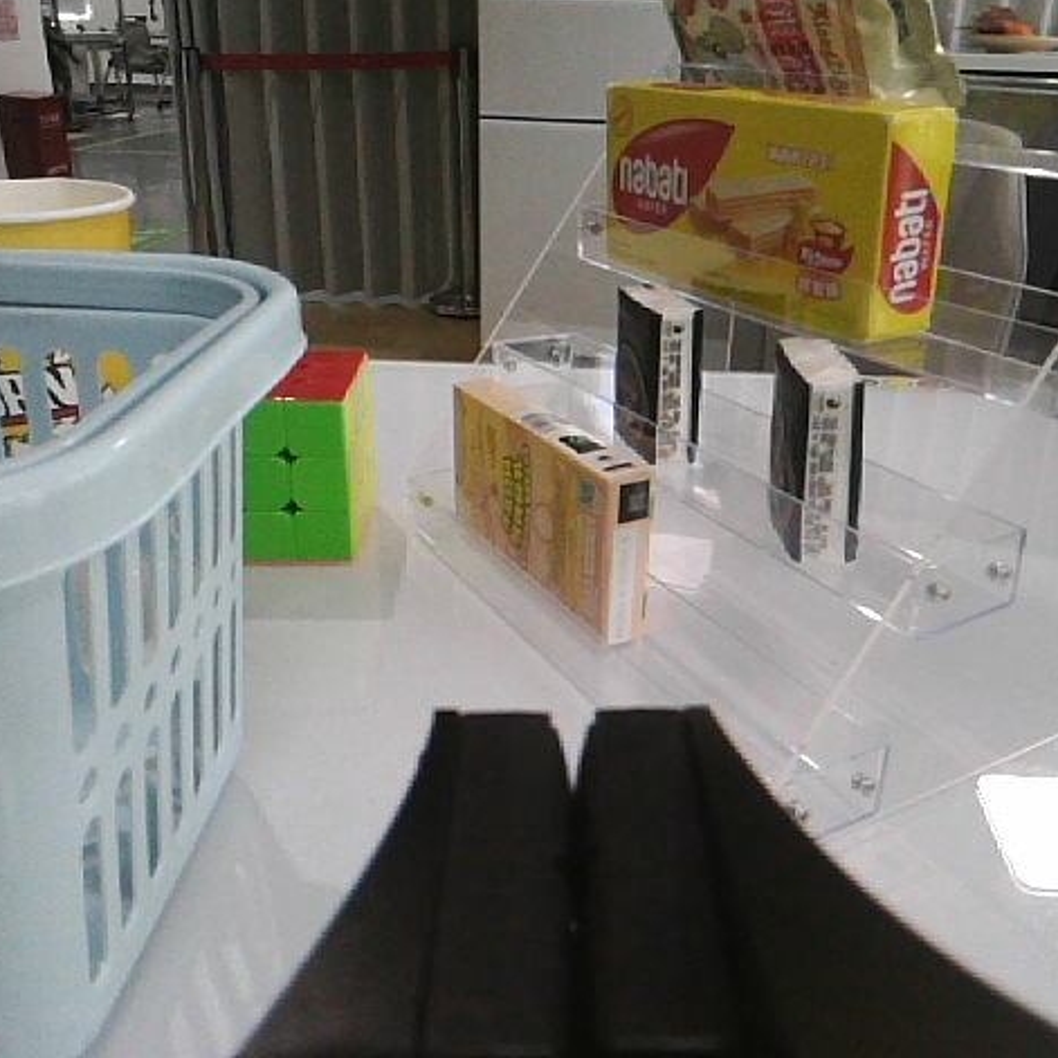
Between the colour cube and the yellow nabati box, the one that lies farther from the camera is the colour cube.
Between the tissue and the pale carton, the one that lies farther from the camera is the pale carton.
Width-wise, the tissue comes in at 3 cm.
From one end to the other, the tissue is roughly 8 cm.
